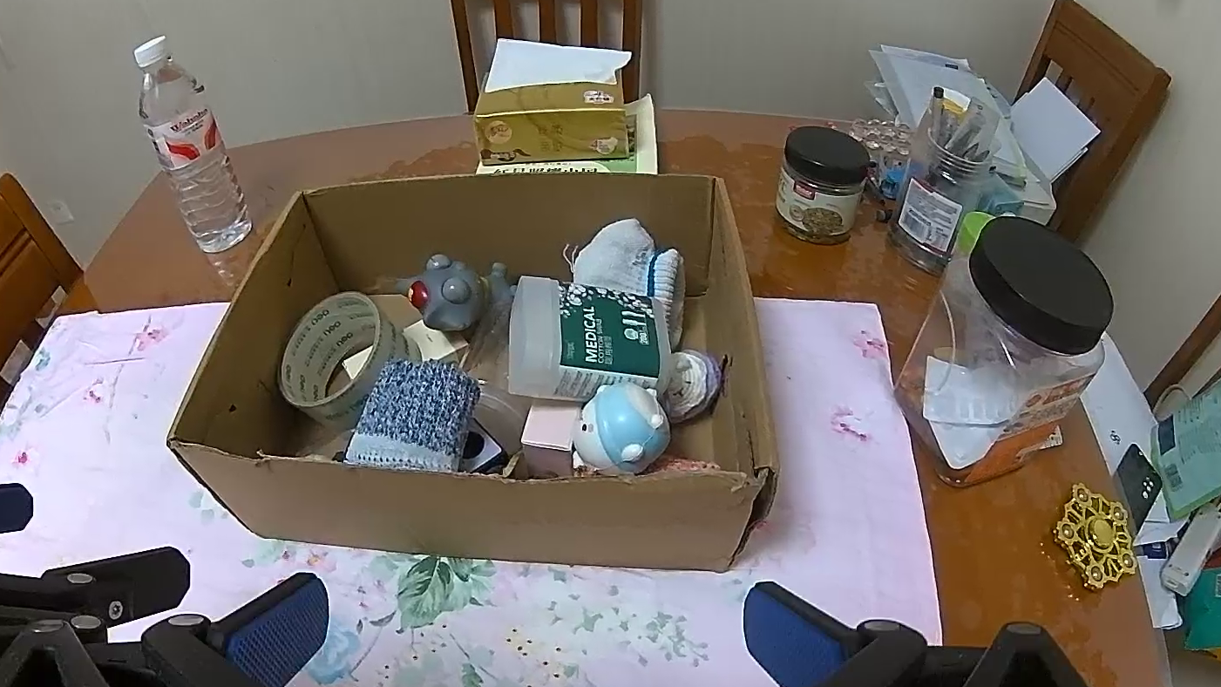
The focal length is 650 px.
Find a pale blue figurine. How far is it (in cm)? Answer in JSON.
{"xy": [622, 431], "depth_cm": 31.3}
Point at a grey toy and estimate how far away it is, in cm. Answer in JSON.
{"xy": [451, 298], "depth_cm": 39.4}
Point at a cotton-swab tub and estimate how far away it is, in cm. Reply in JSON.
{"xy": [582, 350], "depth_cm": 33.0}
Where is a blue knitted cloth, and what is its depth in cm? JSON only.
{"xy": [413, 414], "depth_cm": 30.8}
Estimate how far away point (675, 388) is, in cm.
36.7
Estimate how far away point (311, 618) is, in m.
0.12
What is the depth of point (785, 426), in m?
0.39
